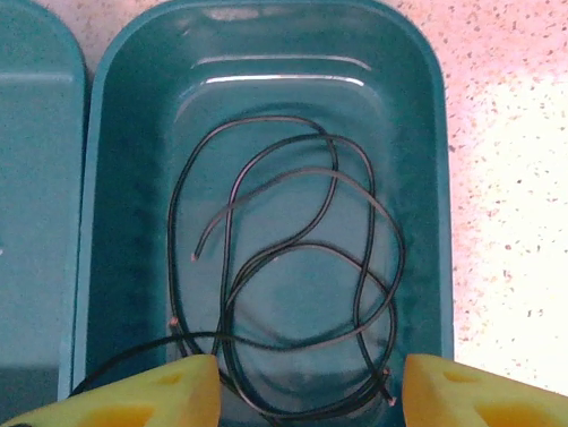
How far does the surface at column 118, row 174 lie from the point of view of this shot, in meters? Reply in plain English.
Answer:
The distance between the camera and the surface at column 118, row 174 comes out to 0.225m.
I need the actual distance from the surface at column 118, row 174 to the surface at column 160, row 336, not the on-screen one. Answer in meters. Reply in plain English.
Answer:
The direct distance between the surface at column 118, row 174 and the surface at column 160, row 336 works out to 0.095m.
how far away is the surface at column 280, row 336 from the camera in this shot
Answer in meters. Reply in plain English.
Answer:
In camera coordinates, the surface at column 280, row 336 has a depth of 0.253m.
